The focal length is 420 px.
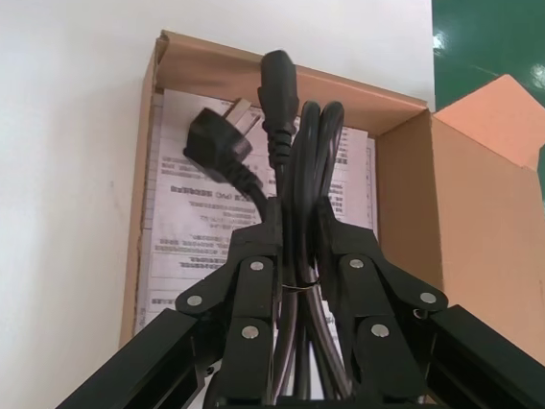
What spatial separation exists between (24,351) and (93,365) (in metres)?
0.03

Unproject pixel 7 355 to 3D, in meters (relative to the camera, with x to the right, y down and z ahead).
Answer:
(-0.123, 0.070, 0.193)

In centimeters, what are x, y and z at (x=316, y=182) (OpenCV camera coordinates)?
(1.5, -0.7, 14.5)

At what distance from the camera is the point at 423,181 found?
285 mm

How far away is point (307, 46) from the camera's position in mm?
320

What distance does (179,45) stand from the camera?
0.670 ft

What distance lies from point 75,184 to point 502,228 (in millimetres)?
303

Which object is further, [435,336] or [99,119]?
[99,119]

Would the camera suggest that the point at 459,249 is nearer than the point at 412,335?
No

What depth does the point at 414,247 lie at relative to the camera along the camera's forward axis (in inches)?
11.21

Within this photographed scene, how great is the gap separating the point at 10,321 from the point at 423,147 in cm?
26.3

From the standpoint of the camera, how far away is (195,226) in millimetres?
244

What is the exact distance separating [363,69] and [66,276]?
26.9 centimetres

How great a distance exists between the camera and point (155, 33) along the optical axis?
0.26 m

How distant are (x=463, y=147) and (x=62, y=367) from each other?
0.29 m

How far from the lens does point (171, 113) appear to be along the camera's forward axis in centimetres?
24.7

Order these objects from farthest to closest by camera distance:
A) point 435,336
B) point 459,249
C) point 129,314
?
point 459,249, point 129,314, point 435,336

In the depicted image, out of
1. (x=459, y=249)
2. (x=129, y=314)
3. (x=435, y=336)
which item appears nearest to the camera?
(x=435, y=336)

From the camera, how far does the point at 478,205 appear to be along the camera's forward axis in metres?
0.31

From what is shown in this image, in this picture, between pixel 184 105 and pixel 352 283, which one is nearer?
pixel 352 283

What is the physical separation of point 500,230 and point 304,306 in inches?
9.64

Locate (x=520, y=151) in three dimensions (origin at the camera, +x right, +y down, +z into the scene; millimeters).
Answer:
(203, -44, 338)

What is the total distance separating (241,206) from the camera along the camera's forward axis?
0.26m
